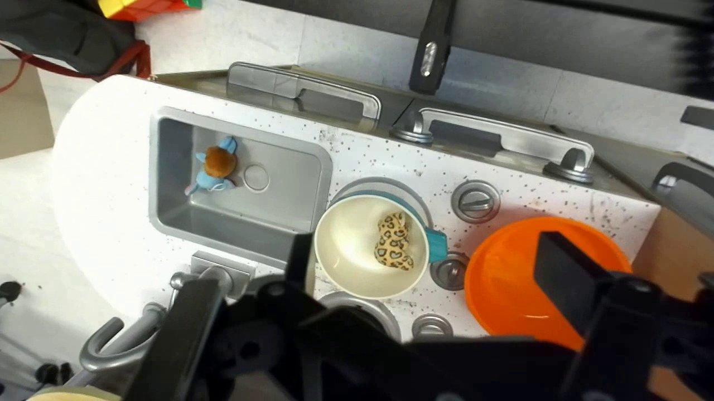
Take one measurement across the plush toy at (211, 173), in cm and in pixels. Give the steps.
Real size ≈ 6.0 cm
Opposite edges: (208, 149), (214, 190)
Apparent size = sqrt((214 - 208)^2 + (190 - 149)^2) = 41 px
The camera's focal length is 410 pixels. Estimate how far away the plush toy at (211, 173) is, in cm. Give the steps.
Distance = focal length * real size / apparent size = 410 * 6.0 / 41 = 60.0 cm
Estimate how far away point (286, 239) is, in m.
0.594
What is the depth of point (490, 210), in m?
0.453
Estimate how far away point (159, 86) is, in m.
0.495
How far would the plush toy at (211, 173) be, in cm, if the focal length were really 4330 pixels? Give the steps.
Distance = focal length * real size / apparent size = 4330 * 6.0 / 41 = 633.7 cm
